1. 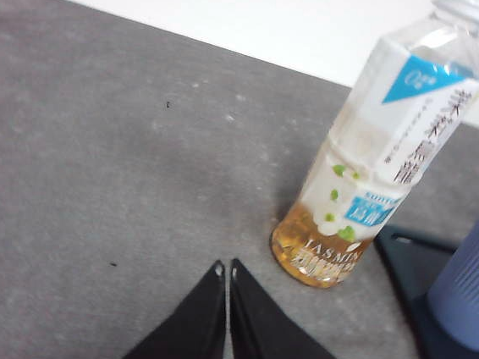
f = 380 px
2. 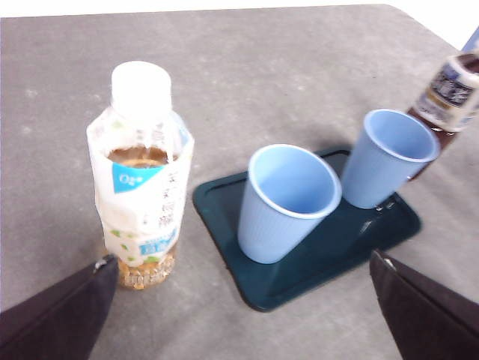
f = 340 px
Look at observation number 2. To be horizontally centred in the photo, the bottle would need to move right.
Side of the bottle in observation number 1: right.
